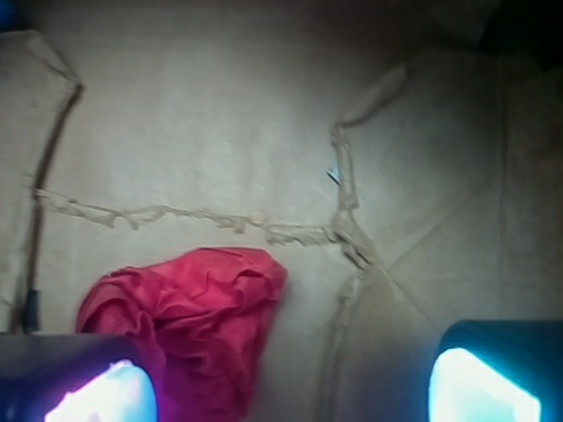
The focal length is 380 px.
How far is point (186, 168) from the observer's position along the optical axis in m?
0.126

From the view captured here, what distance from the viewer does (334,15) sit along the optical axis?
0.421 ft

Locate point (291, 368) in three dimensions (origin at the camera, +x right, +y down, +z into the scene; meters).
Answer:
(0.003, 0.050, 0.118)

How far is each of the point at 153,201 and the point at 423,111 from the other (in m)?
0.094

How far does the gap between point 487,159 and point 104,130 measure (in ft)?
0.417

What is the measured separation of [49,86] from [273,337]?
0.114 meters

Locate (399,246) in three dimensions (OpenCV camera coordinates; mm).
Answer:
(38, 12, 122)

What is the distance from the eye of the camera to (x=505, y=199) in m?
0.118

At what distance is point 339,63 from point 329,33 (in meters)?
0.011

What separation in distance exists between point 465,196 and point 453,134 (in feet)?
0.069

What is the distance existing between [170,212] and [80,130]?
0.042 m

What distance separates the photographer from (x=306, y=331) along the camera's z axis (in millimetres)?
119

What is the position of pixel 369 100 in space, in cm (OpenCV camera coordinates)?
(2.9, -3.7, 12.7)

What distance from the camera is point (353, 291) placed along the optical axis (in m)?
0.120

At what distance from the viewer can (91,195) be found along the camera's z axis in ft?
0.405

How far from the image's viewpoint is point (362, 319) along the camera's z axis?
11.9cm

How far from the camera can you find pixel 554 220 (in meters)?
0.108

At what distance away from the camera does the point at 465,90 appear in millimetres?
123
